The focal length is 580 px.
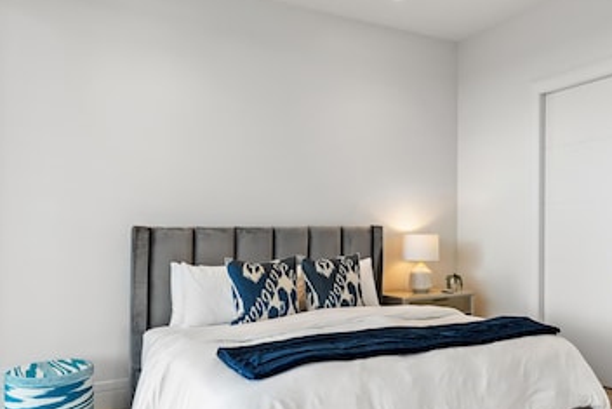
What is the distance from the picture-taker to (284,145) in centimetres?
456

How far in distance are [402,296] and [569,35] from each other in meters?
2.34

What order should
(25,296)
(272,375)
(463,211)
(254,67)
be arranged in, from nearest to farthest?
(272,375) → (25,296) → (254,67) → (463,211)

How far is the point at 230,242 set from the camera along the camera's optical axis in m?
4.09

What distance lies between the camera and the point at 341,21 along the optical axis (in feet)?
15.9

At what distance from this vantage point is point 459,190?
532cm

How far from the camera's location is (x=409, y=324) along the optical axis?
314 cm

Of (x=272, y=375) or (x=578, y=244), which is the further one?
(x=578, y=244)

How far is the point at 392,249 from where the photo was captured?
5007 millimetres

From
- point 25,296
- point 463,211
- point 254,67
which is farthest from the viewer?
point 463,211

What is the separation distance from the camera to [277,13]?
181 inches

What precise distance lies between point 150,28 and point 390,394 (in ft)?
10.1

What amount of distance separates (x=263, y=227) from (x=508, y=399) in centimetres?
236

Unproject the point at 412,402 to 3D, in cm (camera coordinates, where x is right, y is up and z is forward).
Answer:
(42, -78, 221)

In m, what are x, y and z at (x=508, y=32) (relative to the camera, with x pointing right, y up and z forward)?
(1.71, 1.44, 4.89)

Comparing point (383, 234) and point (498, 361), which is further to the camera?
point (383, 234)

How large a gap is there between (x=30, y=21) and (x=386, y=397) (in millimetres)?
3178

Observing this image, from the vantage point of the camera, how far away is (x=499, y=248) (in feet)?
16.0

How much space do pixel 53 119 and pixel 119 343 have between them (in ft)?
4.87

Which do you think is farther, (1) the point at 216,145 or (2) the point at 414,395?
(1) the point at 216,145

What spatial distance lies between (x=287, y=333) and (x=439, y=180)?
108 inches

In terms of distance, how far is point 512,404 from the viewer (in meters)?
2.45

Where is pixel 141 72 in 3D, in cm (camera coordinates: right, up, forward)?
(-108, 87, 410)
